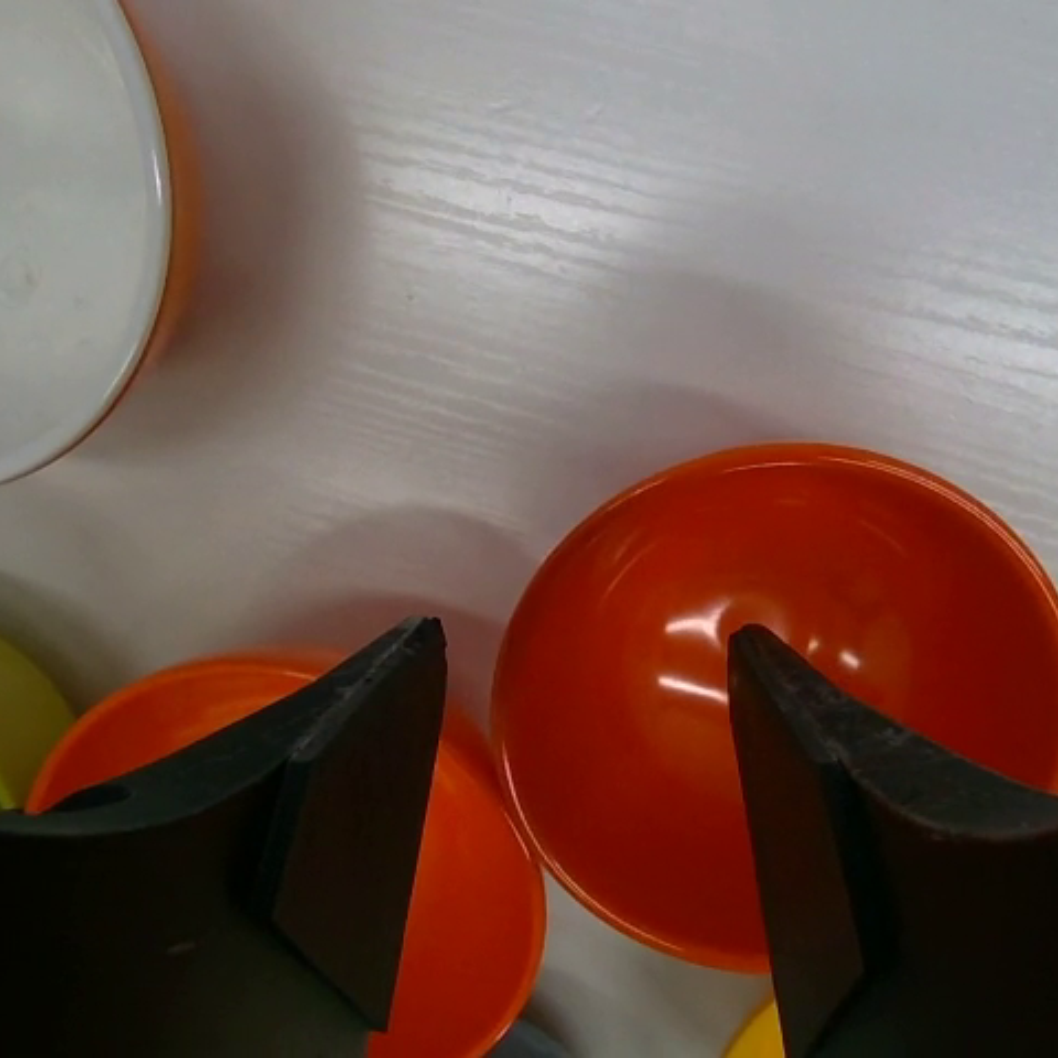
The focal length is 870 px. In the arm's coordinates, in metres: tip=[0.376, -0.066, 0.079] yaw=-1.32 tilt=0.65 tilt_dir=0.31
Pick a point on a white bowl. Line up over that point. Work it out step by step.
White bowl: pixel (38, 164)
Going straight down, the gripper lands at: (598, 590)
Gap right in the picture ≈ -0.122 m
Gap up in the picture ≈ 0.088 m
Picture right, in the arm's axes = (cos(yaw), sin(yaw)) = (cos(-1.32), sin(-1.32)) = (0.248, -0.969)
Picture up, in the arm's axes = (-sin(yaw), cos(yaw)) = (0.969, 0.248)
Move = gap right × picture right + gap up × picture up = -0.122 × (0.248, -0.969) + 0.088 × (0.969, 0.248) = (0.055, 0.140) m
New position = tip + move = (0.376, -0.066) + (0.055, 0.140) = (0.431, 0.074) m
Length of the move = √(0.055² + 0.140²) = 0.150 m
Lined up before the move (within 0.02 m)? 0.150 ≥ 0.02, so no
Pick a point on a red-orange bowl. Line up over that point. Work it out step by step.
Red-orange bowl: pixel (867, 560)
Going straight down, the gripper lands at: (598, 590)
Gap right in the picture ≈ 0.056 m
Gap up in the picture ≈ 0.004 m
Picture right, in the arm's axes = (cos(yaw), sin(yaw)) = (cos(-1.32), sin(-1.32)) = (0.248, -0.969)
Picture up, in the arm's axes = (-sin(yaw), cos(yaw)) = (0.969, 0.248)
Move = gap right × picture right + gap up × picture up = 0.056 × (0.248, -0.969) + 0.004 × (0.969, 0.248) = (0.018, -0.053) m
New position = tip + move = (0.376, -0.066) + (0.018, -0.053) = (0.394, -0.119) m
Length of the move = √(0.018² + (-0.053)²) = 0.056 m
Lined up before the move (within 0.02 m)? 0.056 ≥ 0.02, so no
